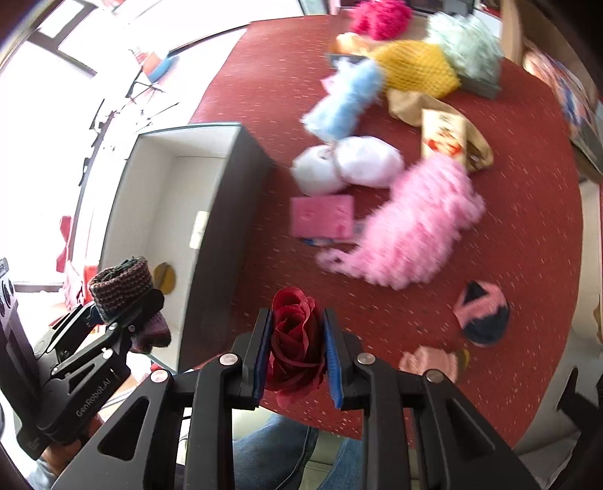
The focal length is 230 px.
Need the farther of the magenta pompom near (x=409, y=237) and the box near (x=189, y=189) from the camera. The box.
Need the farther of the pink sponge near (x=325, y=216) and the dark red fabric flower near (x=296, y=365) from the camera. The pink sponge.
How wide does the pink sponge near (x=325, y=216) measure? Approx. 4.5 centimetres.
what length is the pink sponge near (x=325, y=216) Approx. 6.9 centimetres.
